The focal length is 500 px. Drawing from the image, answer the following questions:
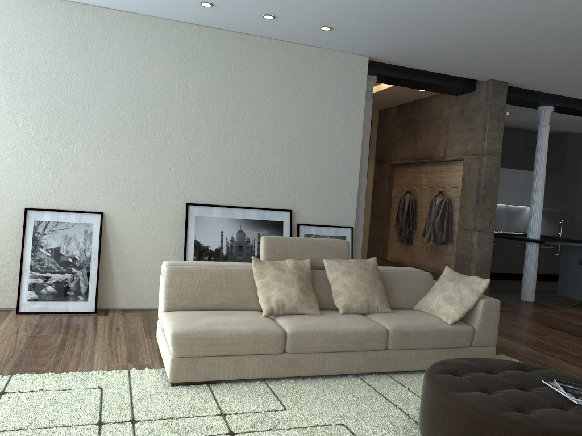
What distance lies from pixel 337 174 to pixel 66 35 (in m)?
3.14

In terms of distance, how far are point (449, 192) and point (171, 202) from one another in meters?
4.13

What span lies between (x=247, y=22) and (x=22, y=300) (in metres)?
3.45

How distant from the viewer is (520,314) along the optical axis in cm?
650

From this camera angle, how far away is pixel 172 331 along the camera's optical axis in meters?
3.19

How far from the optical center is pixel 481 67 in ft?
19.8

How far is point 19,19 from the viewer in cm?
470

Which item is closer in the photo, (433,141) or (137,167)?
(137,167)

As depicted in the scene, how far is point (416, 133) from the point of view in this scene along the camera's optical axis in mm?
8067

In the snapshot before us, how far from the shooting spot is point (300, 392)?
10.7 ft

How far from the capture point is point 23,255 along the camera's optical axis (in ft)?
15.6

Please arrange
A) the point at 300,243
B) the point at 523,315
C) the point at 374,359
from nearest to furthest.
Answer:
the point at 374,359
the point at 300,243
the point at 523,315

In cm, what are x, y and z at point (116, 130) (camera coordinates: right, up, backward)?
(-175, 87, -504)

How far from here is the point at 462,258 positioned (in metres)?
6.83

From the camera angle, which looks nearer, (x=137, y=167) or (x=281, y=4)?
(x=281, y=4)

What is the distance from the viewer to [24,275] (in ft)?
15.5

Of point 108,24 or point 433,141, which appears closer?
point 108,24

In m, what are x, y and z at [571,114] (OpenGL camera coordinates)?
(4.38, 1.61, -7.86)

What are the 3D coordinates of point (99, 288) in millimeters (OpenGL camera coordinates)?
(-1929, -714, -5084)

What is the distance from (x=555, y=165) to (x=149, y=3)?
28.4 ft

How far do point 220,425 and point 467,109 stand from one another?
569 centimetres

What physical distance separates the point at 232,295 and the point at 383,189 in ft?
18.5

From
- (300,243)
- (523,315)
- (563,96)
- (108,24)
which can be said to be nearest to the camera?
(300,243)
